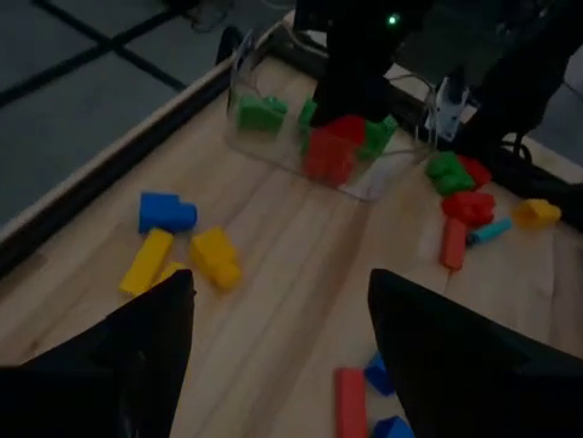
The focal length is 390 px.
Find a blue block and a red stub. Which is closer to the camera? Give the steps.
Blue block: pixel (167, 213), depth: about 39.7 cm
Red stub: pixel (476, 170), depth: about 57.2 cm
Compare the depths: 39.7 < 57.2
Closer to the camera: blue block
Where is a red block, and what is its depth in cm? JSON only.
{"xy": [456, 229], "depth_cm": 51.5}
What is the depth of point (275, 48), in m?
0.657
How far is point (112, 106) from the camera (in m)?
1.691
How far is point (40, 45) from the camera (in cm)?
180.6
